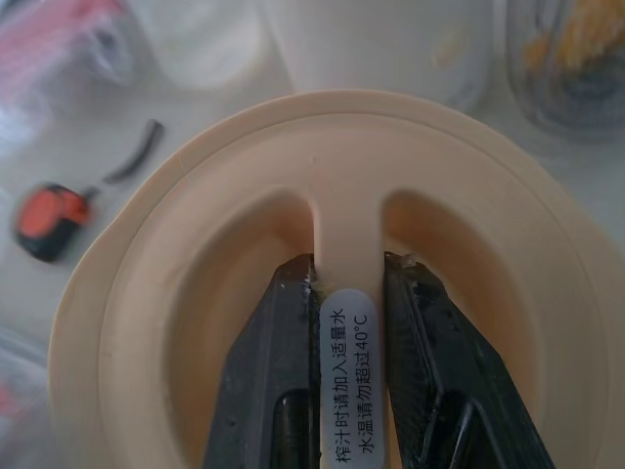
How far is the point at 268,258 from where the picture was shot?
0.107 m

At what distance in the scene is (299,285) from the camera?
0.078 meters

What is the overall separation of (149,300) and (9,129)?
1.458 feet

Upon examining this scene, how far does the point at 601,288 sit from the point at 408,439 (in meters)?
0.060

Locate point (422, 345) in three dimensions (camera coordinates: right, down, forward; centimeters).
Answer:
(1.8, 1.9, 6.7)

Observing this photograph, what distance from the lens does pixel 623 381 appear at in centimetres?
8.7

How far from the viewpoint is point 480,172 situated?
3.98 inches

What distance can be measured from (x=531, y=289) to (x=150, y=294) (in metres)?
0.090

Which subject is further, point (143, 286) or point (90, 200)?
point (90, 200)

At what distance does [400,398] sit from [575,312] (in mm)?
49

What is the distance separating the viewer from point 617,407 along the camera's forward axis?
0.086 meters

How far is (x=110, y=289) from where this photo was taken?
0.098 meters

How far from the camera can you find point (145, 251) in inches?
3.88

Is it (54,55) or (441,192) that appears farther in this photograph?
(54,55)

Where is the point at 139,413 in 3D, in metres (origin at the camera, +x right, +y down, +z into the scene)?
(-0.040, 0.041, 0.091)

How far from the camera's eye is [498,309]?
0.332ft
